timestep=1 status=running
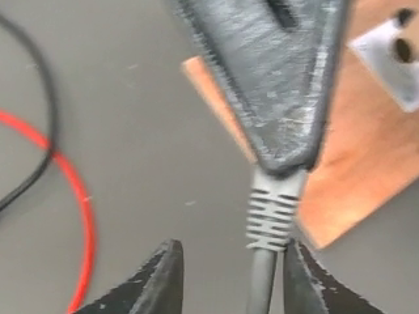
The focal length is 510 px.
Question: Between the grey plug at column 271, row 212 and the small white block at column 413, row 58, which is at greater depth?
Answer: The small white block

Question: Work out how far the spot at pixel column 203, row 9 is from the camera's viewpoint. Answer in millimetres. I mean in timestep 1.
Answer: 141mm

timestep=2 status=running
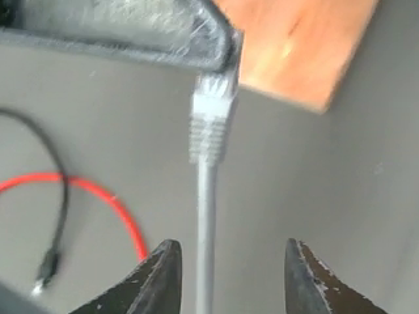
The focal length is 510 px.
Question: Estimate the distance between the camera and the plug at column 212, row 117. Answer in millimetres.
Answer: 169mm

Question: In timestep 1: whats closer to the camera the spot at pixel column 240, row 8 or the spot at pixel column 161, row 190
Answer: The spot at pixel column 240, row 8

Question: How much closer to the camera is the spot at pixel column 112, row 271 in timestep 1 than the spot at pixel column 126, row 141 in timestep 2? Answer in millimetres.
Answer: 85mm

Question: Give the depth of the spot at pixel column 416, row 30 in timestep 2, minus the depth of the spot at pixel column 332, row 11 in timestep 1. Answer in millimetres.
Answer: 322mm

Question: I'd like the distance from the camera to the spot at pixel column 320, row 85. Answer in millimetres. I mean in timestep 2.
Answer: 456mm

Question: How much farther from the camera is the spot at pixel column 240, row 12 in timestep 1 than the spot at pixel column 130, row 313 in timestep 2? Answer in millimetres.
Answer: 48mm

